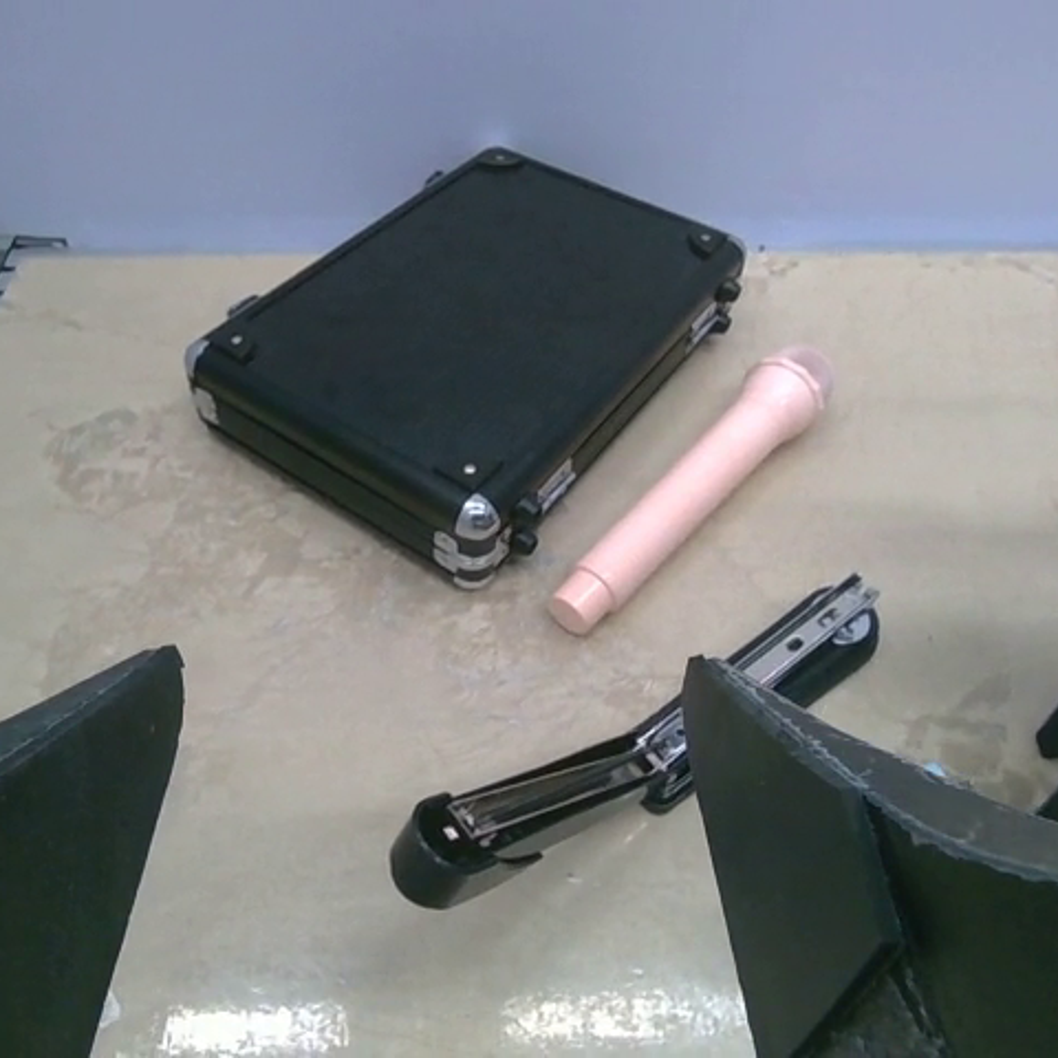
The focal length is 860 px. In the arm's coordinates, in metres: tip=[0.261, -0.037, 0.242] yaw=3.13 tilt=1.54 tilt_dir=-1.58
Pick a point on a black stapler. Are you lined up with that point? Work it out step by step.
Black stapler: pixel (461, 847)
Spot straight below the gripper: (453, 991)
Offset right in the picture ≈ 0.005 m
Offset up in the picture ≈ 0.017 m
Picture right, in the arm's axes = (cos(yaw), sin(yaw)) = (cos(3.13), sin(3.13)) = (-1.000, 0.012)
Picture up, in the arm's axes = (-sin(yaw), cos(yaw)) = (-0.012, -1.000)
Move = offset right · picture right + offset up · picture up = 0.005 · (-1.000, 0.012) + 0.017 · (-0.012, -1.000) = (-0.005, -0.017) m
Goal = tip + move = (0.261, -0.037) + (-0.005, -0.017) = (0.256, -0.054) m
Length of the move = √((-0.005)² + (-0.017)²) = 0.018 m
Lined up (within 0.02 m)? 0.018 < 0.02, so yes
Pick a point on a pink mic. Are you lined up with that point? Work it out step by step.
Pink mic: pixel (785, 391)
Spot straight below the gripper: (453, 991)
Offset right in the picture ≈ 0.184 m
Offset up in the picture ≈ 0.295 m
Picture right, in the arm's axes = (cos(yaw), sin(yaw)) = (cos(3.13), sin(3.13)) = (-1.000, 0.012)
Picture up, in the arm's axes = (-sin(yaw), cos(yaw)) = (-0.012, -1.000)
Move = offset right · picture right + offset up · picture up = 0.184 · (-1.000, 0.012) + 0.295 · (-0.012, -1.000) = (-0.188, -0.293) m
Goal = tip + move = (0.261, -0.037) + (-0.188, -0.293) = (0.073, -0.330) m
Length of the move = √((-0.188)² + (-0.293)²) = 0.348 m
Lined up (within 0.02 m)? 0.348 ≥ 0.02, so no
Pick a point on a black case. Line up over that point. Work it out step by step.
Black case: pixel (437, 375)
Spot straight below the gripper: (453, 991)
Offset right in the picture ≈ -0.011 m
Offset up in the picture ≈ 0.280 m
Picture right, in the arm's axes = (cos(yaw), sin(yaw)) = (cos(3.13), sin(3.13)) = (-1.000, 0.012)
Picture up, in the arm's axes = (-sin(yaw), cos(yaw)) = (-0.012, -1.000)
Move = offset right · picture right + offset up · picture up = -0.011 · (-1.000, 0.012) + 0.280 · (-0.012, -1.000) = (0.008, -0.280) m
Goal = tip + move = (0.261, -0.037) + (0.008, -0.280) = (0.269, -0.317) m
Length of the move = √(0.008² + (-0.280)²) = 0.280 m
Lined up before the move (within 0.02 m)? 0.280 ≥ 0.02, so no
